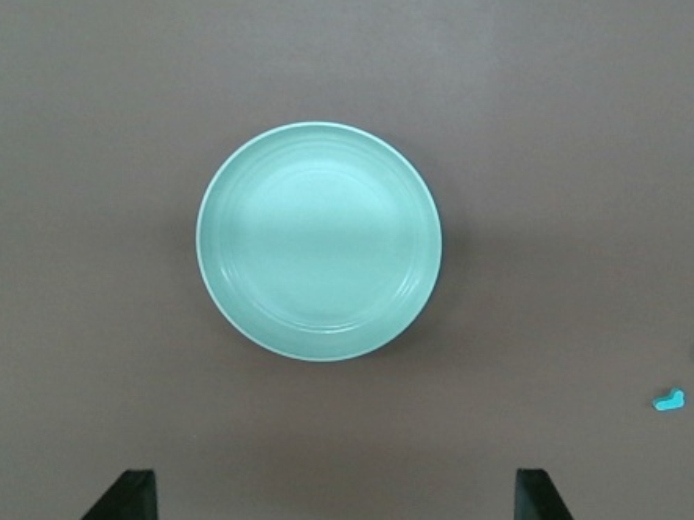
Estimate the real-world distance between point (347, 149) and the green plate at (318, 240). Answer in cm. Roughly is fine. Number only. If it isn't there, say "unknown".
8

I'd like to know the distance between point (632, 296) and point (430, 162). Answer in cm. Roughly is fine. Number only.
21

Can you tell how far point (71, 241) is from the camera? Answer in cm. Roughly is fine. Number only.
53

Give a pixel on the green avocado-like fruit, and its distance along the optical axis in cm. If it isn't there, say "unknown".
unknown

